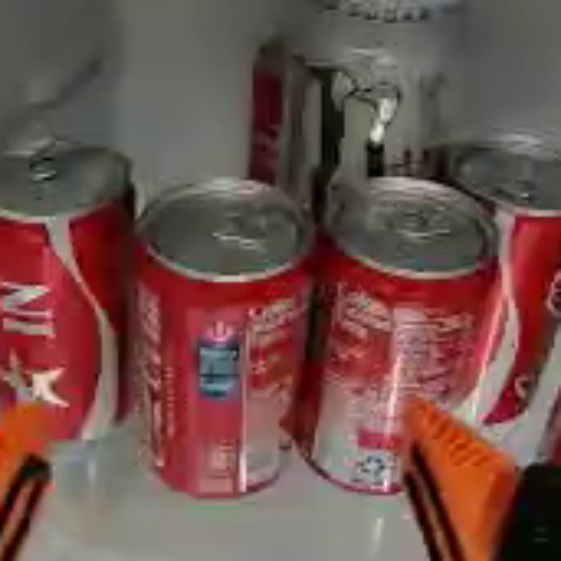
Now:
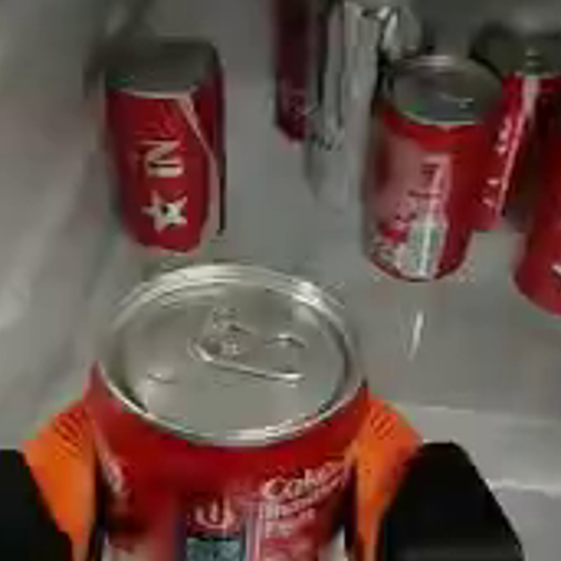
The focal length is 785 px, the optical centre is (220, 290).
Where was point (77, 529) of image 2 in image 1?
on the gripper
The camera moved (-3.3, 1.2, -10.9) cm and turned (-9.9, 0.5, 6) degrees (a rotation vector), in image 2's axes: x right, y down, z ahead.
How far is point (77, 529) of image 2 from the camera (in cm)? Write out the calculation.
Match in image 1: it moves with the camera, so can't triangulate
Depth by eye ≈ 15.1 cm
